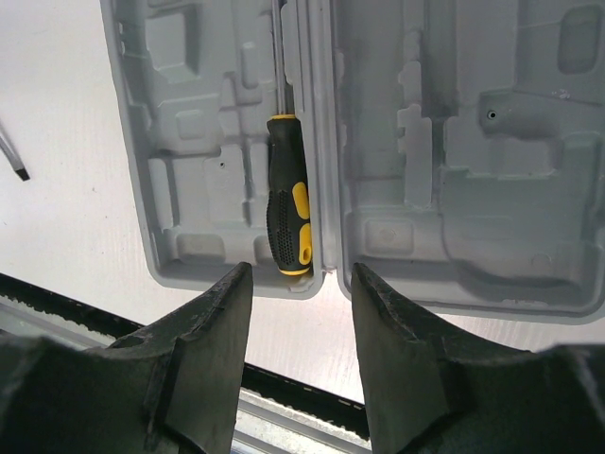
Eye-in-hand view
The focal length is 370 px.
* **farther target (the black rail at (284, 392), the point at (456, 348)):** black rail at (284, 392)
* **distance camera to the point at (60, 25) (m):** 0.247
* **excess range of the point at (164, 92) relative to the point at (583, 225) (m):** 0.059
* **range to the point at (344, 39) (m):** 0.178
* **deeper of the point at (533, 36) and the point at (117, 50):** point at (117, 50)
